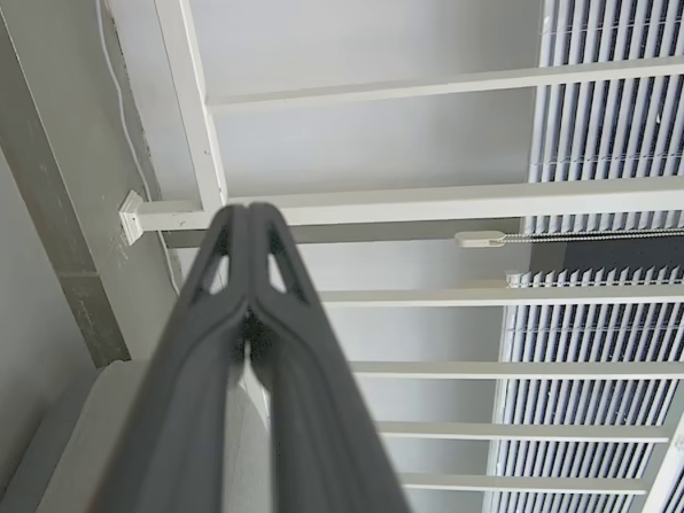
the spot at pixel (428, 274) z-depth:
125.7 cm.
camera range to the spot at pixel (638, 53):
79.7 cm.
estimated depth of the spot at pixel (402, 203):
91.3 cm.
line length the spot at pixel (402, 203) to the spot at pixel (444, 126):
26.3 cm.
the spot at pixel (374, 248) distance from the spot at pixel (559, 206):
40.8 cm.
